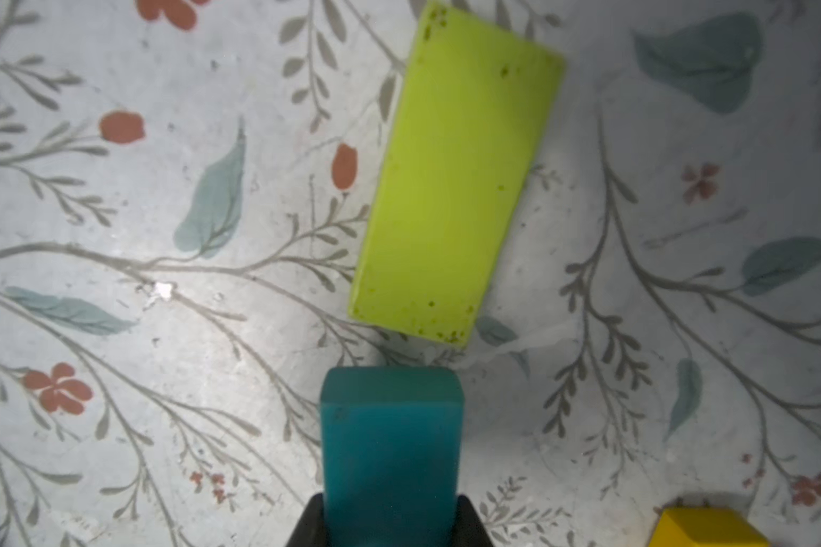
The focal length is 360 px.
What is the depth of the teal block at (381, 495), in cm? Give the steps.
True size ~ 2.8 cm
Opposite edges: (324, 496), (455, 495)
Apparent size = sqrt((455 - 324)**2 + (496 - 495)**2) = 131 px
Depth = focal length * true size / apparent size = 360 * 2.8 / 131 = 7.7 cm
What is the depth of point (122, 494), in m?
0.11
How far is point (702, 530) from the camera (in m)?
0.12
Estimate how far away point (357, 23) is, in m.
0.08
